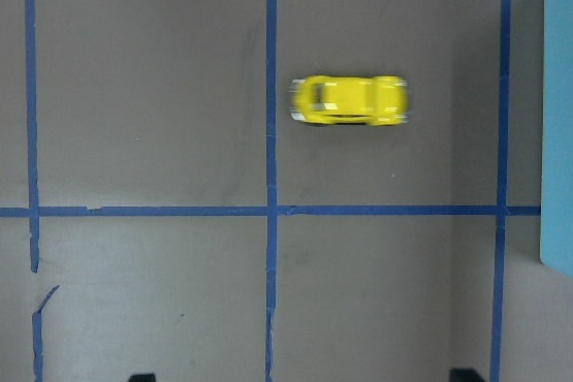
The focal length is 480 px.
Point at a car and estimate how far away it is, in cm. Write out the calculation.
Position in the image: (325, 100)
Edges: (292, 100), (407, 100)
Size in pixels = 407 − 292 = 115 px
Physical size ≈ 11.6 cm
Depth = focal length × physical size / size in pixels = 480 × 11.6 / 115 = 48.4 cm
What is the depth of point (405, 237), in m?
0.499
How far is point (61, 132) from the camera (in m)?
0.488
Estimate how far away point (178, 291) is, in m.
0.501
